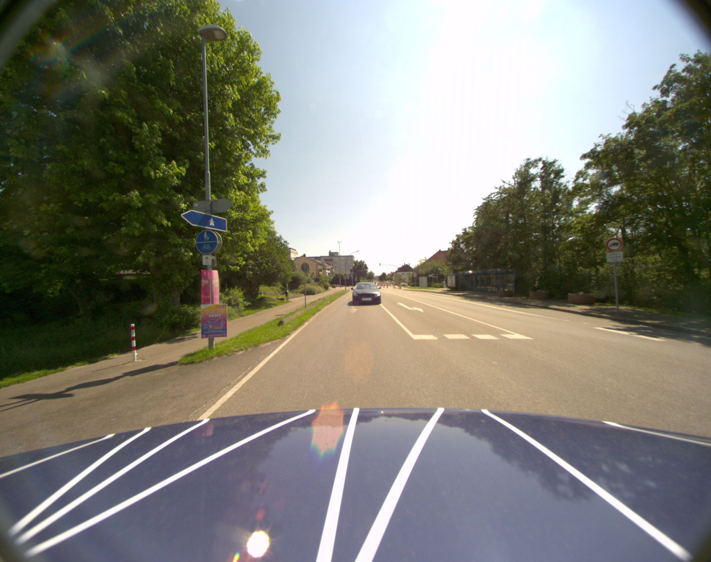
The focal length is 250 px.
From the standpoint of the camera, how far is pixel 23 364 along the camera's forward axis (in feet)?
20.7

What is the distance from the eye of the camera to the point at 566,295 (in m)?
17.8

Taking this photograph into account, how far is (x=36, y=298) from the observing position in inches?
538

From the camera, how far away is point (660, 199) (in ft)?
33.9

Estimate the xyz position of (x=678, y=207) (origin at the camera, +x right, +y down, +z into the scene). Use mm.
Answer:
(14067, -3318, 10923)

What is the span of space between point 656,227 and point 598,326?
6.06 metres

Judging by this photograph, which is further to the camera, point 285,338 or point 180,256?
point 180,256

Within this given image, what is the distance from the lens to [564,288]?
1759 centimetres

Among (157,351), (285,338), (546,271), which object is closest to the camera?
(285,338)

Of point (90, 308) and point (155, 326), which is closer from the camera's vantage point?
point (155, 326)

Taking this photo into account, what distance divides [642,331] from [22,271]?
23.1 m

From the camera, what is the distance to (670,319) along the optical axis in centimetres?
994

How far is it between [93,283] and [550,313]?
21899 mm

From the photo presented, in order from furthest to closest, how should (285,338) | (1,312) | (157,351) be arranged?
(1,312), (157,351), (285,338)

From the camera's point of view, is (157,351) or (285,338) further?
(157,351)

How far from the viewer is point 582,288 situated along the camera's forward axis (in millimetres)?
16895

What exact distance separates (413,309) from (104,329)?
1327 cm

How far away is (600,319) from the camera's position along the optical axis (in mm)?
10664

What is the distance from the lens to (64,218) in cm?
865

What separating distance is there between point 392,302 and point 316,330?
1033cm

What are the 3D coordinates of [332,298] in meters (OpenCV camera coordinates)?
(-2.15, 1.35, 22.31)

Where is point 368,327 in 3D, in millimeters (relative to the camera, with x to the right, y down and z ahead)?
(403, 1557, 8891)

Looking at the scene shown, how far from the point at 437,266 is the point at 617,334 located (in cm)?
6625
